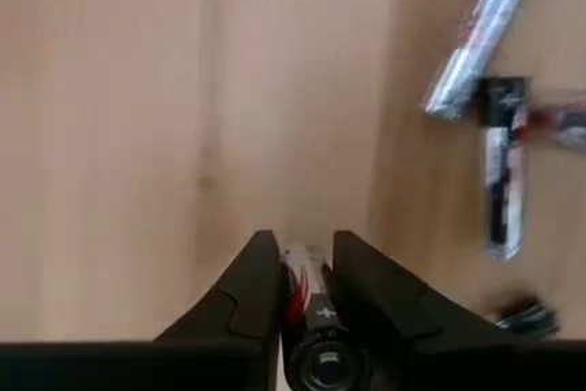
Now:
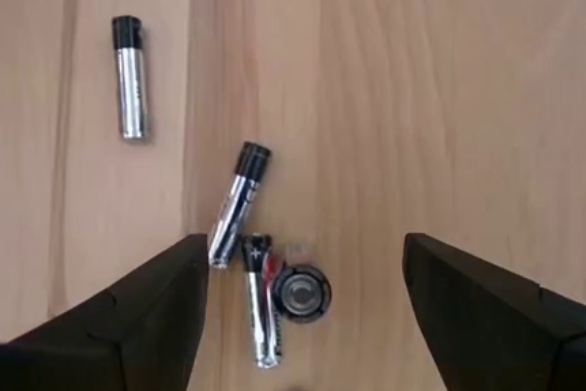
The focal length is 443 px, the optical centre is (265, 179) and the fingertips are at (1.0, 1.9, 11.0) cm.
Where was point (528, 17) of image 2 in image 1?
out of view
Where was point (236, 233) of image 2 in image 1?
[481, 69]
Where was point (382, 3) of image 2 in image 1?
out of view
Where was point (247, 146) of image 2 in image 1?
out of view
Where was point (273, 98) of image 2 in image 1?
out of view
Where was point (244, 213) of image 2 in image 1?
[495, 40]
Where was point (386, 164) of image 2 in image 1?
out of view
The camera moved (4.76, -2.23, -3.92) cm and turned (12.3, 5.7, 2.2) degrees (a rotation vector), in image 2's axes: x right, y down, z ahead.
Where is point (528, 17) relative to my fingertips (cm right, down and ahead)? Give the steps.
Same point in image 1: out of view, so can't triangulate
Depth ≈ 15.5 cm
Right of the camera ≈ 9.3 cm
Down from the camera ≈ -5.8 cm
Offset = (right, down, depth) − fingertips = (9.3, -5.8, 15.5) − (1.0, 1.9, 11.0) = (8.3, -7.7, 4.5) cm
Would the fingertips close on that exact spot? no
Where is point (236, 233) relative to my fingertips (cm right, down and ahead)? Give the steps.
Same point in image 1: (481, 69)
Lens distortion: small
Corrected for the turn = (481, 69) rotated by (-12.3, -5.7, -2.2) degrees = (421, 162)
Shift in x = 421 − 236 = 185 px
Pixels from centre = 421 − 265 = 156 px
Depth = (focal length × move right − pixels from centre × move ahead) ÷ shift = (443 × 4.76 − 156 × (-3.92)) ÷ 185 = (2108.68 − (-611.52)) ÷ 185 = 2720.2 ÷ 185 = 14.7 cm
Right of the camera = (x − centre x) × depth ÷ focal length = (236 − 265) × 14.7 ÷ 443 = -1.0 cm
Down from the camera = (y − centre y) × depth ÷ focal length = (233 − 179) × 14.7 ÷ 443 = 1.8 cm
Offset = (right, down, depth) − fingertips = (-1.0, 1.8, 14.7) − (1.0, 1.9, 11.0) = (-2.0, -0.1, 3.7) cm
Would the fingertips close on that exact spot? no
